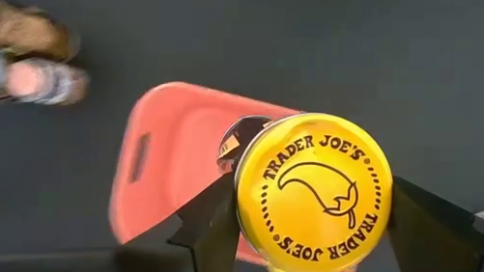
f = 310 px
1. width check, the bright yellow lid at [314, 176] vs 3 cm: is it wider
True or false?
True.
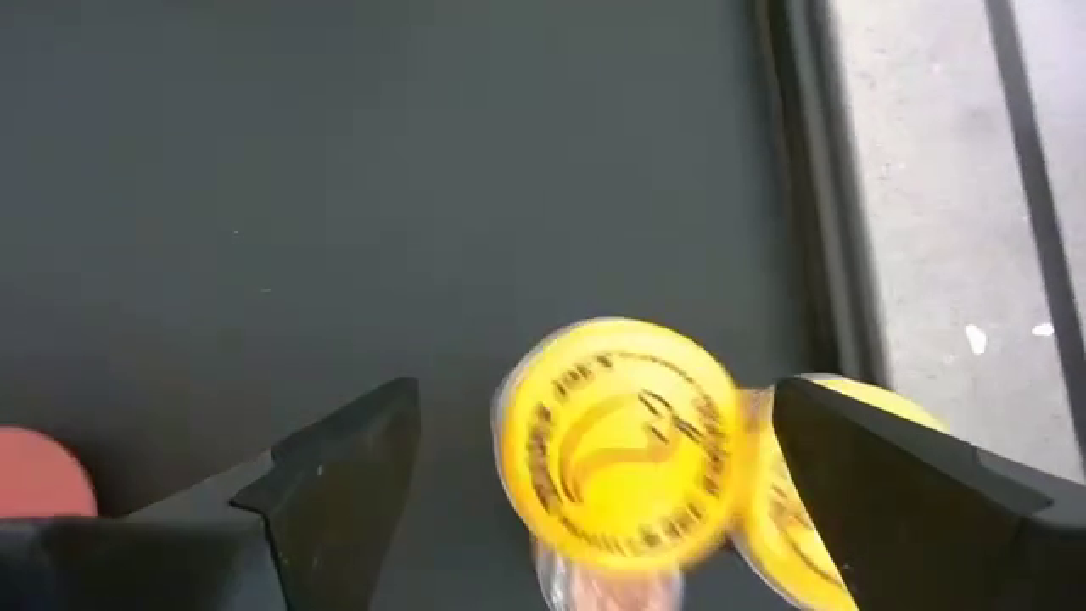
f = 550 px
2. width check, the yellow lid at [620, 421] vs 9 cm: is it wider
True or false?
False.
